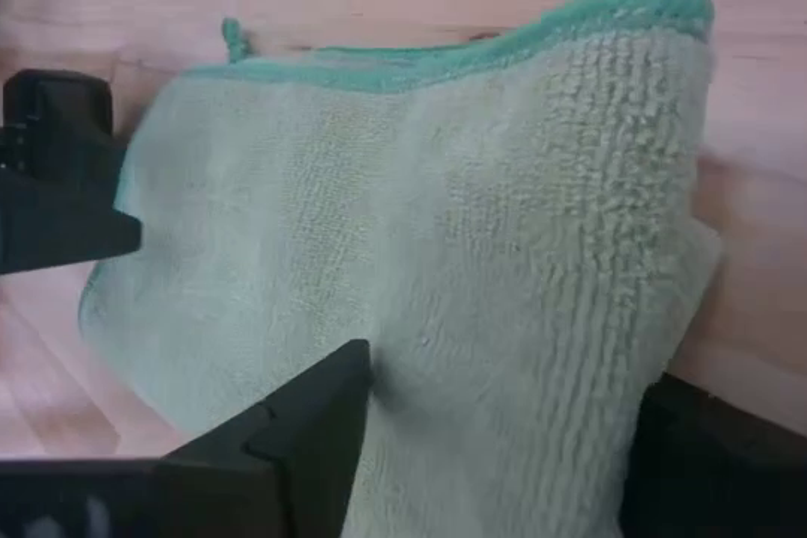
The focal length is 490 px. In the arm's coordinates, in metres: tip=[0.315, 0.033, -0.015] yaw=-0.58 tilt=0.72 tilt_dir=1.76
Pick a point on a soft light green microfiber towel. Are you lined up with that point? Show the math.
Soft light green microfiber towel: pixel (416, 199)
Where the gripper would land if lowered vertically: (471, 353)
Offset right in the picture ≈ -0.005 m
Offset up in the picture ≈ 0.034 m
Picture right, in the arm's axes = (cos(yaw), sin(yaw)) = (cos(-0.58), sin(-0.58)) = (0.836, -0.548)
Picture up, in the arm's axes = (-sin(yaw), cos(yaw)) = (0.548, 0.836)
Move = offset right * picture right + offset up * picture up = -0.005 * (0.836, -0.548) + 0.034 * (0.548, 0.836) = (0.014, 0.031) m
Target = tip + move = (0.315, 0.033) + (0.014, 0.031) = (0.329, 0.064) m
Length of the move = sqrt(0.014^2 + 0.031^2) = 0.034 m
Lined up (within 0.02 m)? 0.034 >= 0.02, so no
